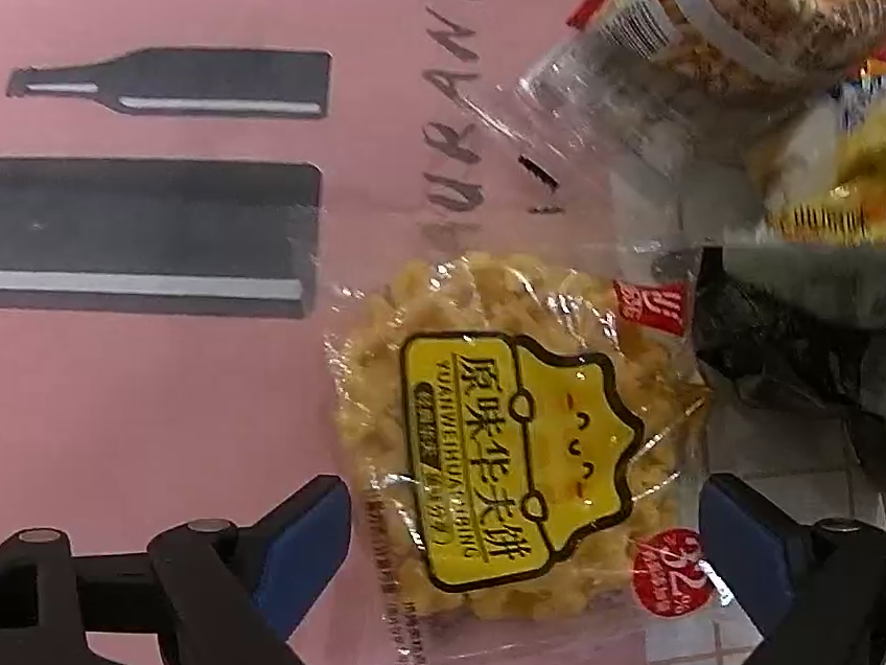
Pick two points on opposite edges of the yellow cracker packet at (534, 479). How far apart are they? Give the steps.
True size ≈ 8.4 cm
Edge pixels: (494, 255), (559, 619)
Size in the image = √((559 - 494)² + (619 - 255)²) = 370 px
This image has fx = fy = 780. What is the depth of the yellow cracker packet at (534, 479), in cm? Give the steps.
Depth = focal length · true size / size in the image = 780 · 8.4 / 370 = 17.7 cm
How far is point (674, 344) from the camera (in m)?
0.18
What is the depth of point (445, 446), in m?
0.16
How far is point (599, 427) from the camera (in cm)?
16.7
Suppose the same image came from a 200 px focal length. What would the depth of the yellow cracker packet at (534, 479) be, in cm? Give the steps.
Depth = focal length · true size / size in the image = 200 · 8.4 / 370 = 4.5 cm
